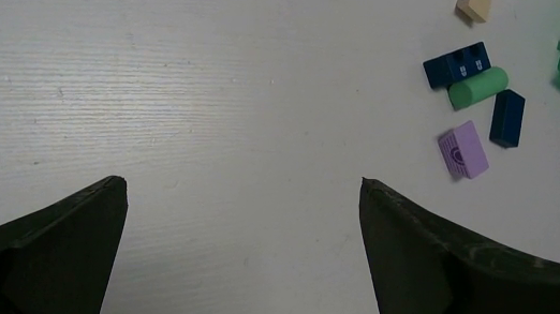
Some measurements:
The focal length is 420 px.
> Is the horizontal gap from the mint green cylinder at column 468, row 92 to the right edge bigger than half the image width?
no
> If you stood in front of the camera looking at it, would the lilac block at column 460, row 144 be on your left?
yes
